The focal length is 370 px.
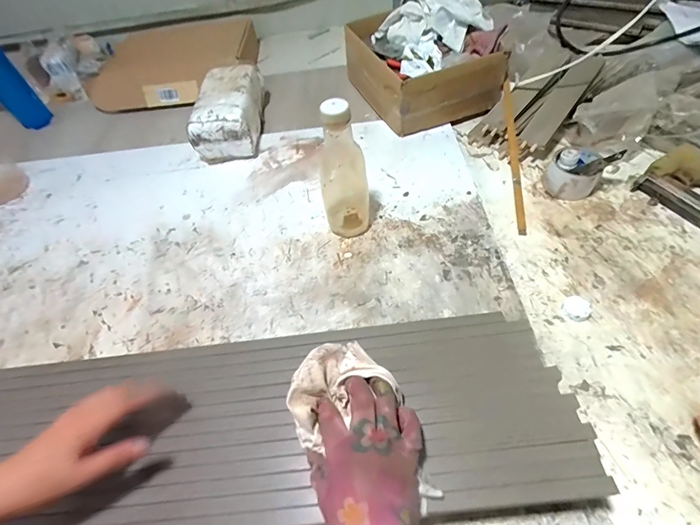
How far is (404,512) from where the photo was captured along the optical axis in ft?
0.987

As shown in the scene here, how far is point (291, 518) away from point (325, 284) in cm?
32.0

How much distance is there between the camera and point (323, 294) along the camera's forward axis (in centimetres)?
57.8

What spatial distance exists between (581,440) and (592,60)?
78.5 cm

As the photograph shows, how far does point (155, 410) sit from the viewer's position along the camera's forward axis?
0.419 m

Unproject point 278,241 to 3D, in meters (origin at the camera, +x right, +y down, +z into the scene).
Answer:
(-0.128, -0.037, 0.655)

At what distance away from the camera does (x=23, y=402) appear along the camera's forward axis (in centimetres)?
45.1

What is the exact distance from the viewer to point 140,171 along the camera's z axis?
33.87 inches

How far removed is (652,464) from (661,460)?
1.2cm

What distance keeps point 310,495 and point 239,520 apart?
70 millimetres

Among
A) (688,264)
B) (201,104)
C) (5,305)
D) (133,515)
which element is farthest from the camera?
(201,104)

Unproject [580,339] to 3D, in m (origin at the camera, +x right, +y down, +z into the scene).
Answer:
(0.320, 0.106, 0.510)

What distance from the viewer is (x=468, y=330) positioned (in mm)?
449

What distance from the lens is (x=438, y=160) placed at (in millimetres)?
751

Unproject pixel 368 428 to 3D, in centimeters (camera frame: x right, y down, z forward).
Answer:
(1.7, 15.2, 33.7)

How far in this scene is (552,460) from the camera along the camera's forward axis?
35.6cm

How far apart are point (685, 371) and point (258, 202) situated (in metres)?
0.709

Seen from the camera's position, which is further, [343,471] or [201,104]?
[201,104]

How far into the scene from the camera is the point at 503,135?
2.462ft

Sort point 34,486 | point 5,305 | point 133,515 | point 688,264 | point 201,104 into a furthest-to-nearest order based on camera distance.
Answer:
point 201,104, point 5,305, point 688,264, point 133,515, point 34,486

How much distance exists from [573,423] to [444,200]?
414 millimetres

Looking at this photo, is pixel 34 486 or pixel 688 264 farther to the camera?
pixel 688 264

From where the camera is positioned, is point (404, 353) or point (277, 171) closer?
point (404, 353)
